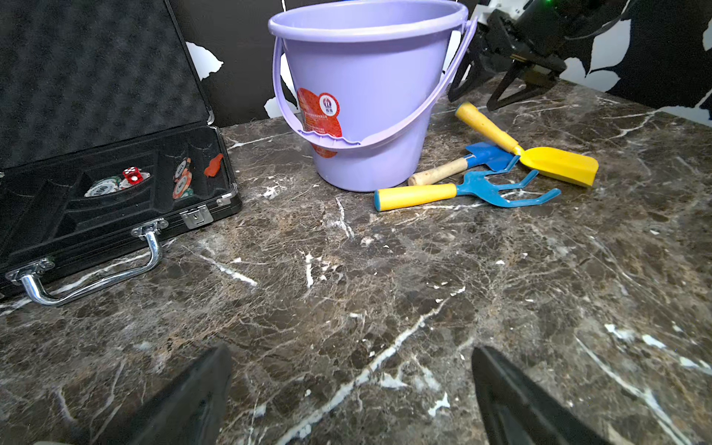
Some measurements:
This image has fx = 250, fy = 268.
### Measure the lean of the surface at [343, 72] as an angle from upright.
About 9 degrees.

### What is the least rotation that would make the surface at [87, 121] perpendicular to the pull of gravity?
About 76 degrees.

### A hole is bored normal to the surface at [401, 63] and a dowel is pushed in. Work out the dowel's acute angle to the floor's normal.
About 82 degrees.

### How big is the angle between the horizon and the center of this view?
About 45 degrees.

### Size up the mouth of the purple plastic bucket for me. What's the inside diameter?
About 19.0 cm.

